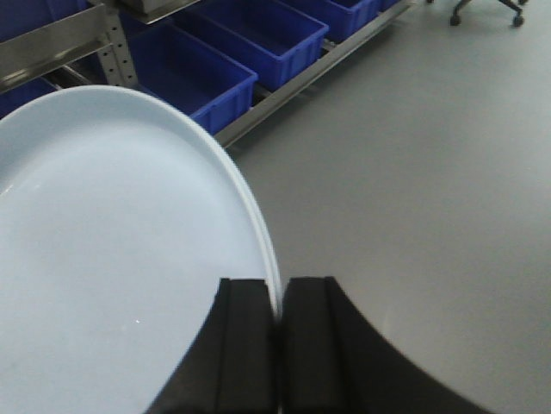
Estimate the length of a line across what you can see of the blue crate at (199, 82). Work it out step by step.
True size ≈ 45.2 cm
Opposite edges: (131, 39), (245, 111)
Apparent size = √((245 - 131)² + (111 - 39)²) = 135 px
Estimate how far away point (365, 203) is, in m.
1.558
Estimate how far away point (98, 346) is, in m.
0.183
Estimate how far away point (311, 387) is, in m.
0.080
